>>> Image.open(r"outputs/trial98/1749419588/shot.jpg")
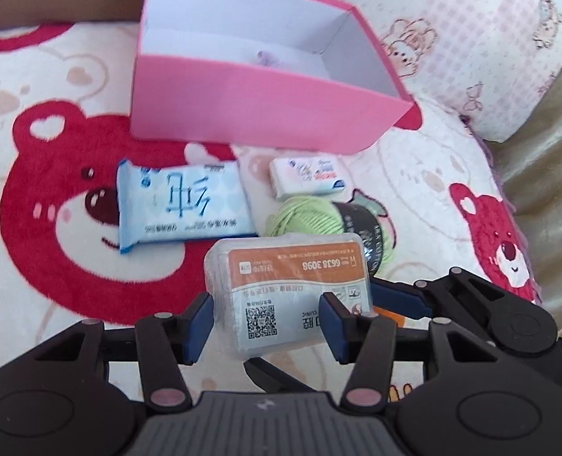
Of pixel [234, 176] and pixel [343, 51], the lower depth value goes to pixel [234, 176].
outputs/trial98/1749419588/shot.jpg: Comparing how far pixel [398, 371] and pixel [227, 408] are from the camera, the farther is pixel [398, 371].
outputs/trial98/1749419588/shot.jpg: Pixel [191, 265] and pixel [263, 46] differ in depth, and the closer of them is pixel [191, 265].
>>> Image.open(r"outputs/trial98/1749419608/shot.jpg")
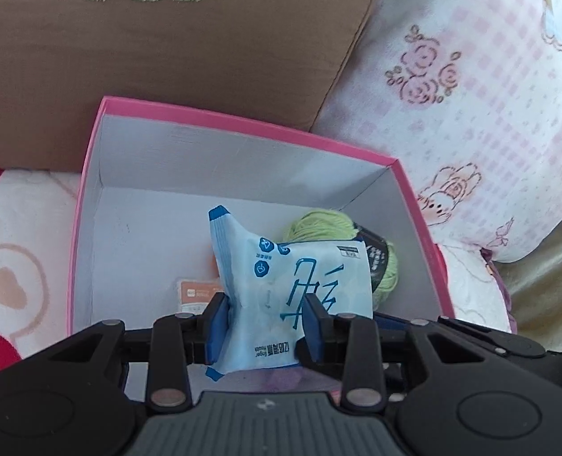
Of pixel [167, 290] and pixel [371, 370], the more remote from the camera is pixel [167, 290].
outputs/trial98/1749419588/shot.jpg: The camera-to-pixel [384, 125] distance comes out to 0.358 meters.
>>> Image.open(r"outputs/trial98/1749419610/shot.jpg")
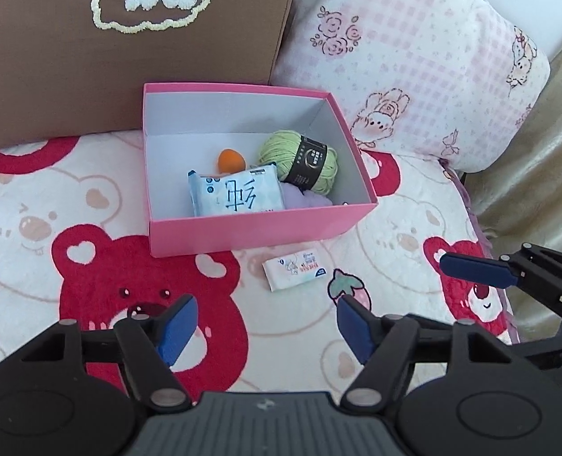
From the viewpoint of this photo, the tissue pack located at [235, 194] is 0.416 meters away.
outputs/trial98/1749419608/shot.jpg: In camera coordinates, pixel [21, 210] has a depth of 0.226 meters.
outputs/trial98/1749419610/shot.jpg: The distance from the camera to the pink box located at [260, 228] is 0.393 meters.
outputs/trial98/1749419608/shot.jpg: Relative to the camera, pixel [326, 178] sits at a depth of 0.335 meters.
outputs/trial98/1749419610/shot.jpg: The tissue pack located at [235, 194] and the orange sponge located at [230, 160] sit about 0.075 meters from each other.
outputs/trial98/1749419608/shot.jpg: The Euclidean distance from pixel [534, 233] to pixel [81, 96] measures 0.737 meters.
